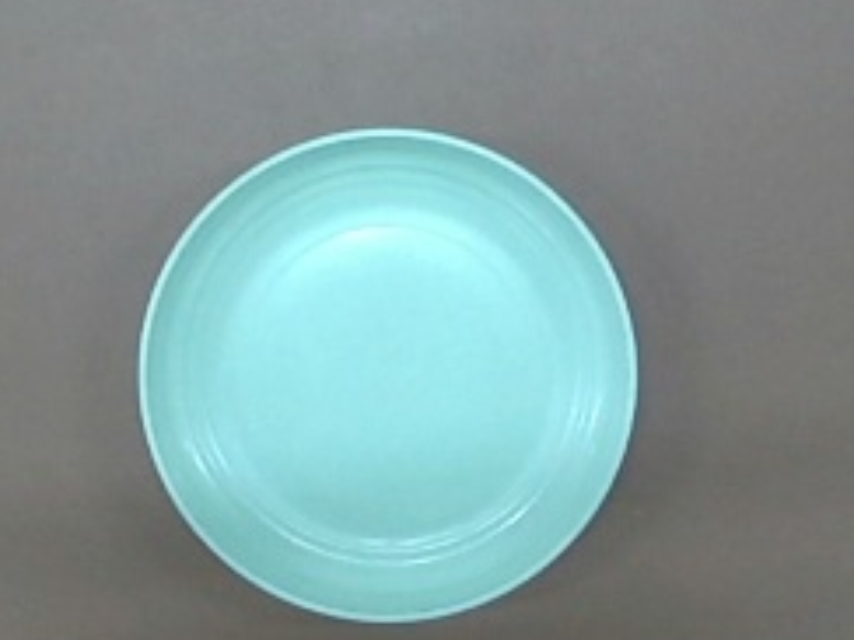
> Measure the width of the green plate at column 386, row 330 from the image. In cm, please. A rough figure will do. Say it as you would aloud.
twenty centimetres
